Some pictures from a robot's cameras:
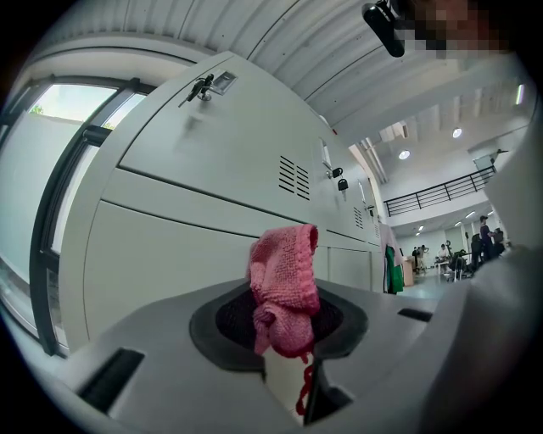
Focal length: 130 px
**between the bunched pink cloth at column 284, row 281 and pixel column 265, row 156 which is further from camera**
Pixel column 265, row 156

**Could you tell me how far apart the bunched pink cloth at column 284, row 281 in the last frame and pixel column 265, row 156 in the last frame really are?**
0.158 meters

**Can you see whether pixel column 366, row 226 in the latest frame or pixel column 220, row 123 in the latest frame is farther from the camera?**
Pixel column 366, row 226 in the latest frame

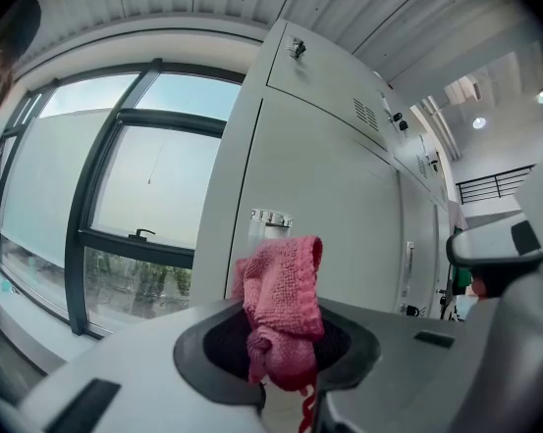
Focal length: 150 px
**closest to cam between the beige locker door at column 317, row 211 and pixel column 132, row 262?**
The beige locker door at column 317, row 211

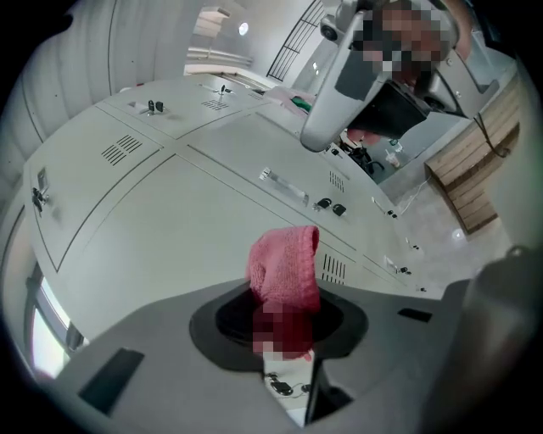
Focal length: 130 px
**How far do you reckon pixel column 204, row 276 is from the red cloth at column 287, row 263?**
0.107 meters

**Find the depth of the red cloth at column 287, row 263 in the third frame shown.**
0.078 meters

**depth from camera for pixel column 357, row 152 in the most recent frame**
1.199 meters

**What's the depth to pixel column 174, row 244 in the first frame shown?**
0.087 meters

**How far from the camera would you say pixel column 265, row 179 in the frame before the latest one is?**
0.146 meters

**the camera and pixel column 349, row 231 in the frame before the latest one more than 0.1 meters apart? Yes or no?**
Yes

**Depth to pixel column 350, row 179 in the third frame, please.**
0.442 meters

